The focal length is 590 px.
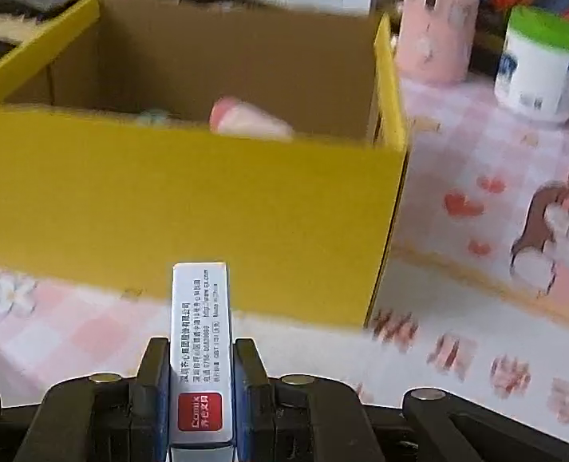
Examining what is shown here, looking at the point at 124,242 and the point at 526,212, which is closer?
the point at 124,242

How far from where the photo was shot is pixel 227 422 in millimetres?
111

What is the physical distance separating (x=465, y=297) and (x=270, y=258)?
0.460ft

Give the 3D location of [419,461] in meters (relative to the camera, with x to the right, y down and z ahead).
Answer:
(0.021, 0.034, 0.082)

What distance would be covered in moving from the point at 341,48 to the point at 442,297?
0.683 feet

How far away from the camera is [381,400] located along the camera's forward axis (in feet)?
0.99

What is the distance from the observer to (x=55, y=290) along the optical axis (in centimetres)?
34.1

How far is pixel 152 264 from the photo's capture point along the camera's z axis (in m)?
0.33

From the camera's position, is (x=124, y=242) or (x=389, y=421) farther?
(x=124, y=242)

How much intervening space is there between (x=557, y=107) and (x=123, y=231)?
469 millimetres

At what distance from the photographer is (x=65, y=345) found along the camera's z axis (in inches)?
12.21

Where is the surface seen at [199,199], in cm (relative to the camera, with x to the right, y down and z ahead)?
(-4.2, -1.6, 29.5)

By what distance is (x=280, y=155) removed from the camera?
27.5cm

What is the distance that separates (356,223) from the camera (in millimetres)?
294

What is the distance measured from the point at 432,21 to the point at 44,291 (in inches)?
18.74

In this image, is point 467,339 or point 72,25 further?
point 72,25

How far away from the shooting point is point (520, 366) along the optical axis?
1.075 ft

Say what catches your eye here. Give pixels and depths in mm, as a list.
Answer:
- open yellow cardboard box (185, 200): 296 mm
- slim blue-and-white box (200, 369): 121 mm
